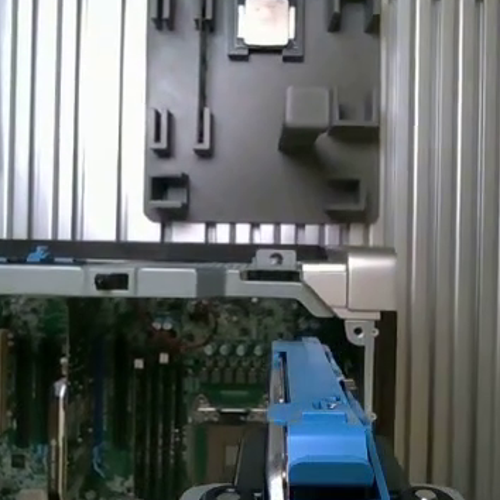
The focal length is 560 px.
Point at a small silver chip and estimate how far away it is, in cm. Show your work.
Pixel: (266, 20)
Opposite edges: (237, 23), (294, 23)
Span in pixels = 294 - 237 = 57 px
Actual span ≈ 4.9 cm
Distance from the camera = focal length * actual span / span in pixels = 560 * 4.9 / 57 = 48.1 cm
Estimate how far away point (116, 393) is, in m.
0.47
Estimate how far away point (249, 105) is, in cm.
49.0
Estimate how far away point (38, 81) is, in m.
0.49
